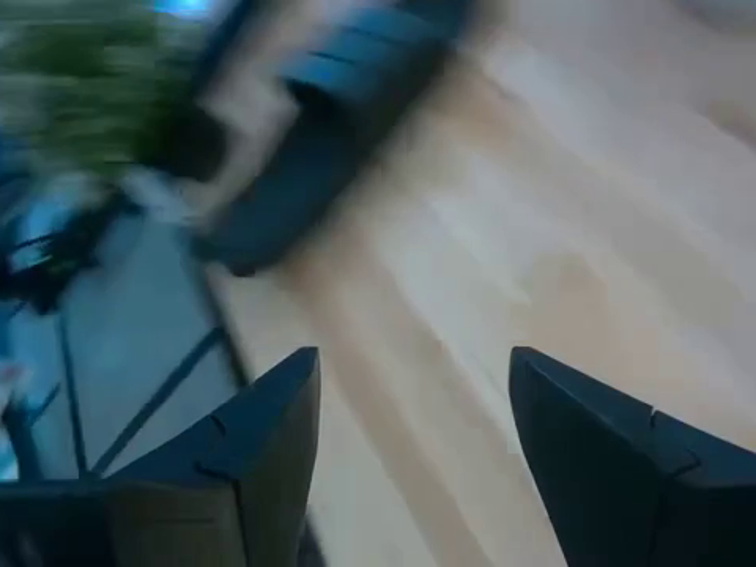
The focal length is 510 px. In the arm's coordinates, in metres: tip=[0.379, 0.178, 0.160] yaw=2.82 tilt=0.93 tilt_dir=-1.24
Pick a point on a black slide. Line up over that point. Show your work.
Black slide: pixel (334, 128)
Spot straight below the gripper: (633, 418)
Offset right in the image ~ -0.163 m
Offset up in the image ~ 0.209 m
Image right, in the arm's axes = (cos(yaw), sin(yaw)) = (cos(2.82), sin(2.82)) = (-0.949, 0.316)
Image up, in the arm's axes = (-sin(yaw), cos(yaw)) = (-0.316, -0.949)
Move = offset right * image right + offset up * image up = -0.163 * (-0.949, 0.316) + 0.209 * (-0.316, -0.949) = (0.089, -0.250) m
Target = tip + move = (0.379, 0.178) + (0.089, -0.250) = (0.468, -0.072) m
Length of the move = sqrt(0.089**2 + (-0.250)**2) = 0.265 m
Lined up to begin with (within 0.02 m)? 0.265 >= 0.02, so no
